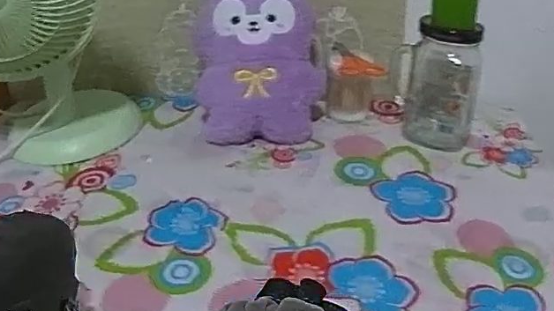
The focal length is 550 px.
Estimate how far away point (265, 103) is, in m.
0.580
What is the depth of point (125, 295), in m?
0.410
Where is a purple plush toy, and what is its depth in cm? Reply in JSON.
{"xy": [260, 82], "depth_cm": 57.5}
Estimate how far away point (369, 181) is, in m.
0.542
